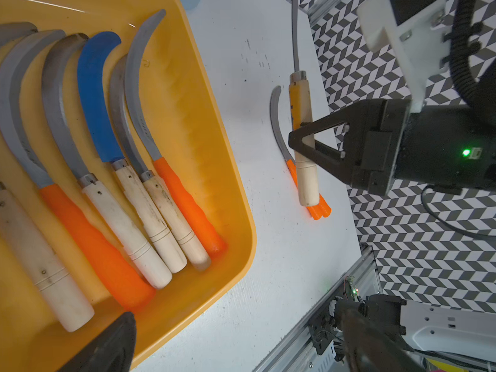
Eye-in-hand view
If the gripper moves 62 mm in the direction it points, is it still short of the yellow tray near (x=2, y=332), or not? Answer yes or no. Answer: No
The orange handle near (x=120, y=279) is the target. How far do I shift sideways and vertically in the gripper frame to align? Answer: 104 mm to the left and 81 mm down
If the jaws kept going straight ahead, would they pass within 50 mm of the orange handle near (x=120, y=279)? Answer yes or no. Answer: No
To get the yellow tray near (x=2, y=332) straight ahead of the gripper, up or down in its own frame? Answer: Down
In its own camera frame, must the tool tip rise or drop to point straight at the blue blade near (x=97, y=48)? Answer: Up
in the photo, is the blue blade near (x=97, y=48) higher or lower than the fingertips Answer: Higher
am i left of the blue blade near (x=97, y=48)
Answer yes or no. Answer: No
